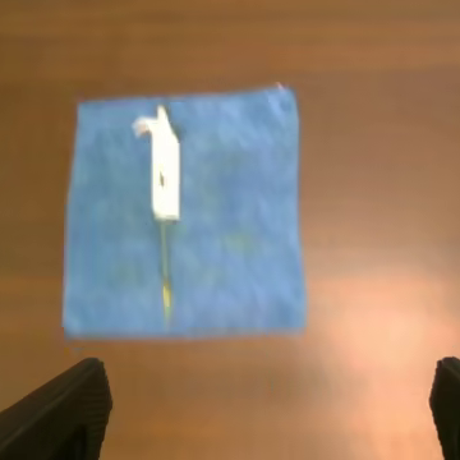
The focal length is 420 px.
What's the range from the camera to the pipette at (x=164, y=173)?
From the viewpoint of this photo, the pipette at (x=164, y=173) is 51.1 centimetres away.
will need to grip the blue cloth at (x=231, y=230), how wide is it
The estimated width of the blue cloth at (x=231, y=230) is 29.6 centimetres.
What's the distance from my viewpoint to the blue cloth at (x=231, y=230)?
The blue cloth at (x=231, y=230) lies at roughly 51.4 centimetres from the camera.
